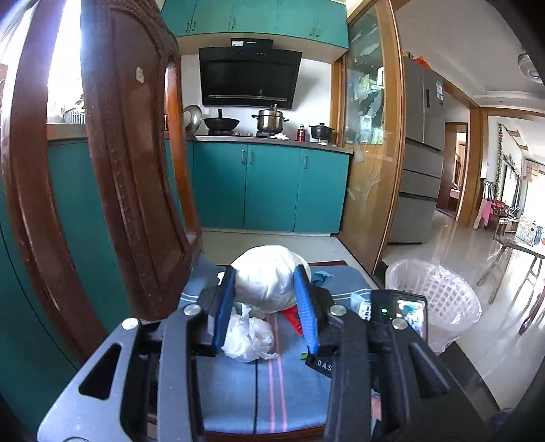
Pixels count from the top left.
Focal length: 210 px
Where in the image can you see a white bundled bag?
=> (269, 274)
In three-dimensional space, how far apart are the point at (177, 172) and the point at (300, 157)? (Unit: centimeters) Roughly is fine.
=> 131cm
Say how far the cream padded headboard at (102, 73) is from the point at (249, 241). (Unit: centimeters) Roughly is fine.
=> This image doesn't seem to have a cream padded headboard in it.
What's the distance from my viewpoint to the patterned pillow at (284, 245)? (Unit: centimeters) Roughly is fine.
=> I can't answer that: there isn't a patterned pillow in the photo.
